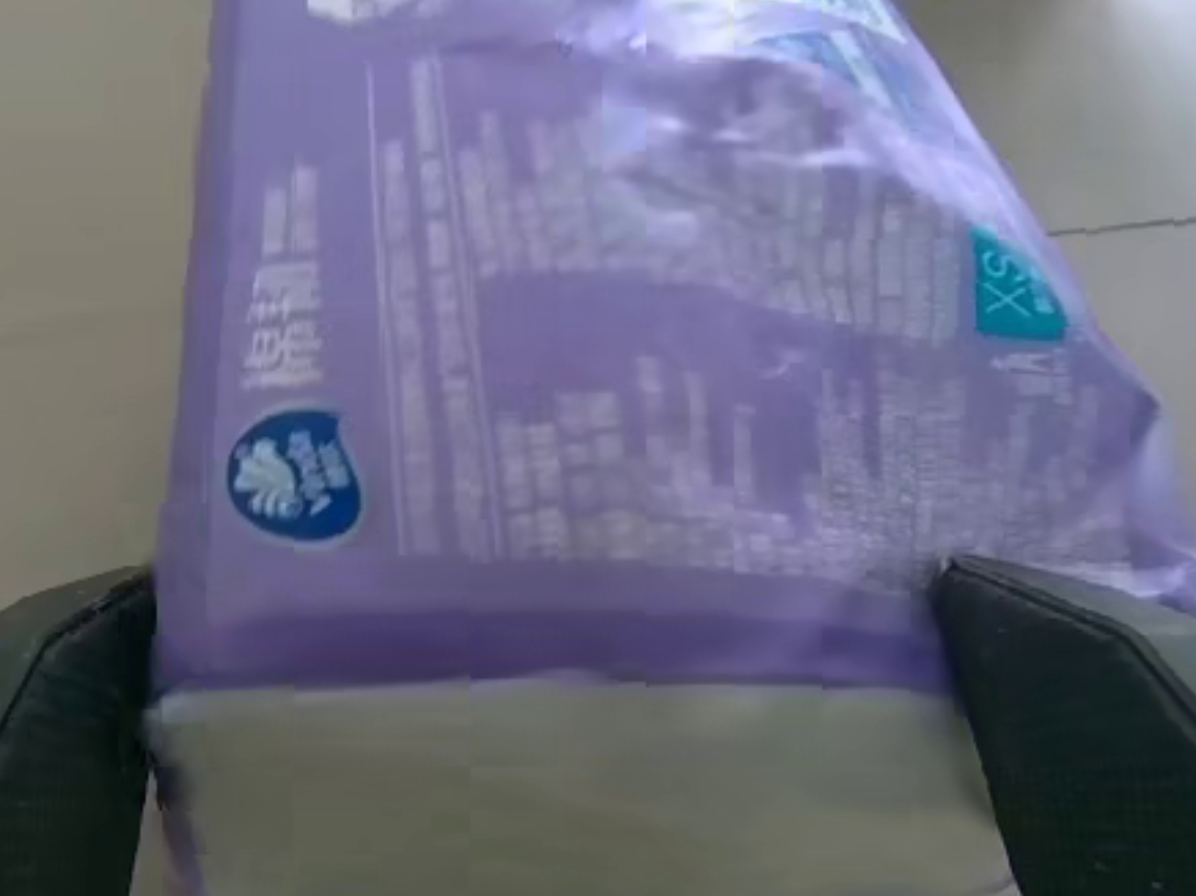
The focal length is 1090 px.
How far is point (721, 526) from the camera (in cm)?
8.9
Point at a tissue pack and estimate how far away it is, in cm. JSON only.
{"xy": [636, 355], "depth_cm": 9.5}
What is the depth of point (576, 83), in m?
0.116
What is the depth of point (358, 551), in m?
0.084
